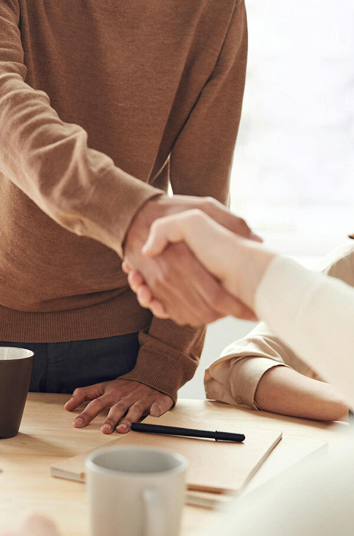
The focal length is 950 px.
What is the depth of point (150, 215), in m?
1.006
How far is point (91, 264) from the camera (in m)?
1.355
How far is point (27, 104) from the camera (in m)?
1.071
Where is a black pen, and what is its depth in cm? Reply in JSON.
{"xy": [187, 432], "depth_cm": 109.2}
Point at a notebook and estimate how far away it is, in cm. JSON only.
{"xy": [197, 453], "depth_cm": 103.6}
